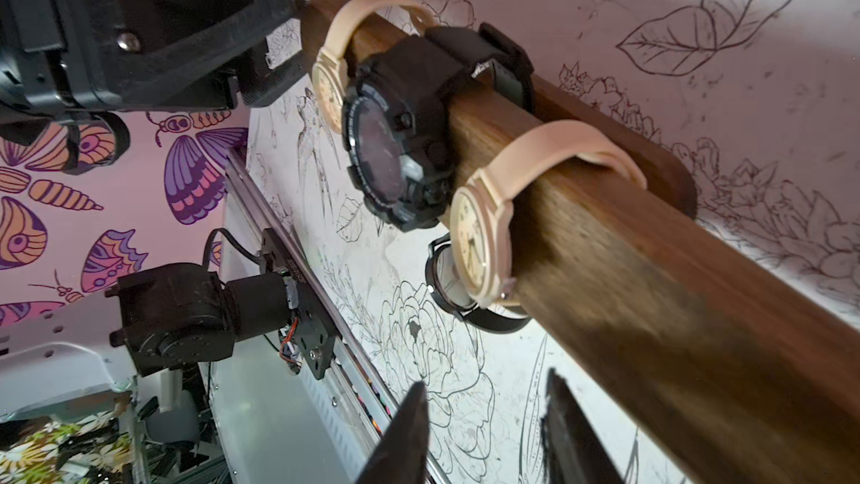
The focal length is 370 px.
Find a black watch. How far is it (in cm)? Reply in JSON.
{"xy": [405, 83], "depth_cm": 11.8}
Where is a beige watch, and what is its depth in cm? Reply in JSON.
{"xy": [482, 202], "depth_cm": 10.2}
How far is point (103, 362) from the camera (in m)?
0.31
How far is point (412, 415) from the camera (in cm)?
8.1
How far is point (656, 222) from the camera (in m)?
0.09
